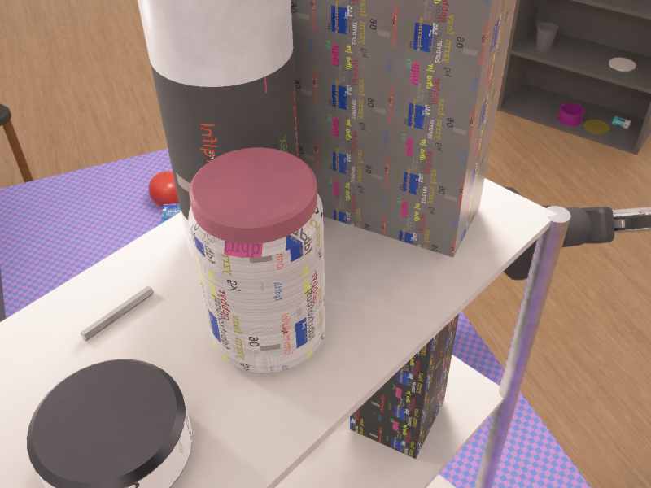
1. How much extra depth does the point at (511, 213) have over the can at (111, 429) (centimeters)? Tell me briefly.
The point at (511, 213) sits deeper in the scene than the can at (111, 429), by 17.6 centimeters.
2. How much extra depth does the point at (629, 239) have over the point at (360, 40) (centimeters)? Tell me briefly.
The point at (629, 239) sits deeper in the scene than the point at (360, 40), by 189.4 centimeters.
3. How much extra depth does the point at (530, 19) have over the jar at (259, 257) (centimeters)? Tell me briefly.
The point at (530, 19) sits deeper in the scene than the jar at (259, 257), by 239.3 centimeters.
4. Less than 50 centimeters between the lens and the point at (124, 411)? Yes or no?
yes
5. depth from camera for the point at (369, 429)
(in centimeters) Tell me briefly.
The distance from the camera to the point at (369, 429) is 67.4 centimeters.
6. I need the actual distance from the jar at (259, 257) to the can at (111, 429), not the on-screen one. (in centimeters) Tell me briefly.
distance from the jar at (259, 257) to the can at (111, 429) is roughly 12.2 centimeters
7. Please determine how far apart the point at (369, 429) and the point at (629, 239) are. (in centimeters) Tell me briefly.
The Euclidean distance from the point at (369, 429) to the point at (629, 239) measures 192.6 centimeters.
